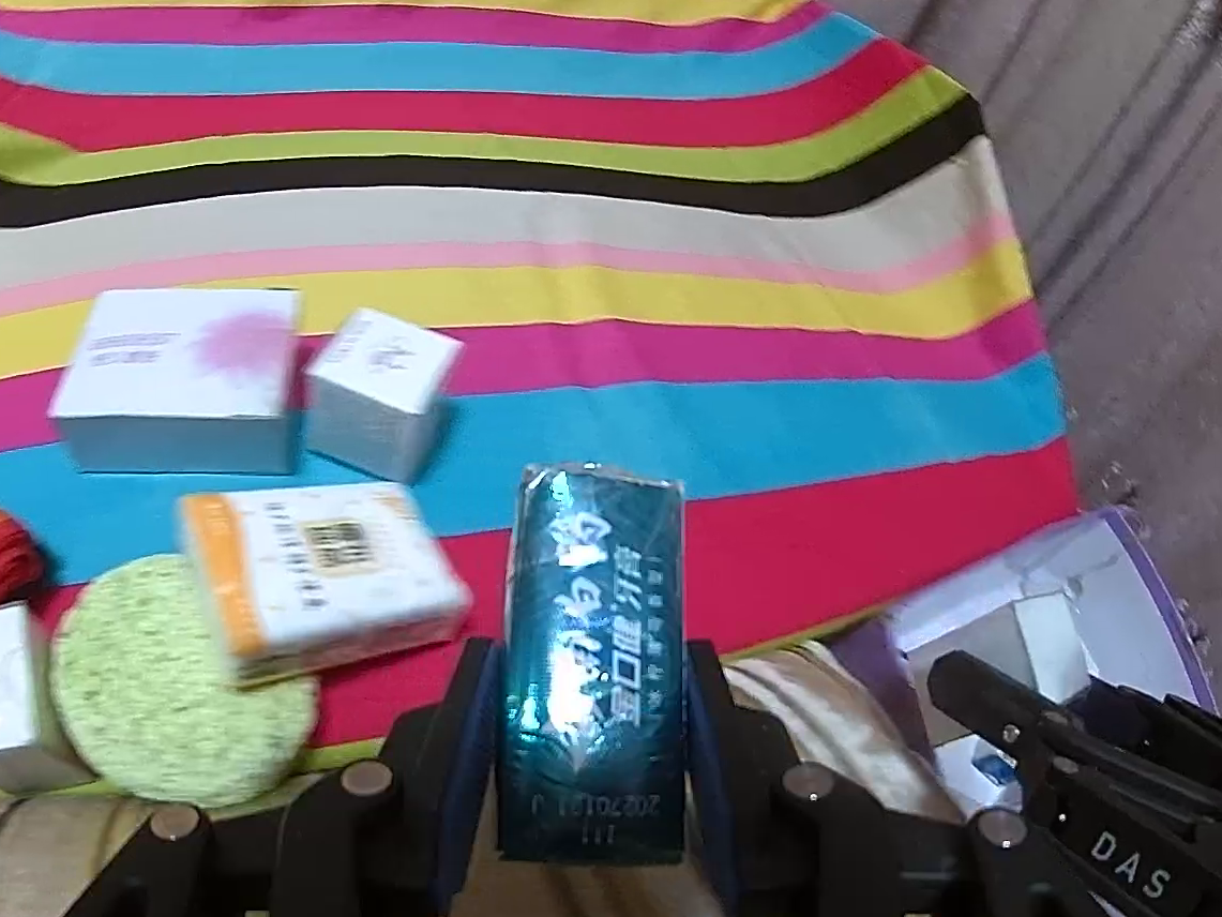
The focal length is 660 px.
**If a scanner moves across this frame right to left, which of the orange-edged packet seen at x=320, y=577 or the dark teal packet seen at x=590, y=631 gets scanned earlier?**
The dark teal packet.

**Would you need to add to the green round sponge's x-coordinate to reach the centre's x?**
Yes.

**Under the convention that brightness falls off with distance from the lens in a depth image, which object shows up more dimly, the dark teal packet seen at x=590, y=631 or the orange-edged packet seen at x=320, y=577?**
The orange-edged packet.

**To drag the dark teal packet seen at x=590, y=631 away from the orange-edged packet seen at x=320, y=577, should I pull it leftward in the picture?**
No.

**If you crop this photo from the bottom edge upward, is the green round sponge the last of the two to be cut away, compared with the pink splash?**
No.

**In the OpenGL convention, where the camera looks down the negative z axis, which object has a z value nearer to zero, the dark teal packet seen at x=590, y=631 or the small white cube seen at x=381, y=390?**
The dark teal packet.

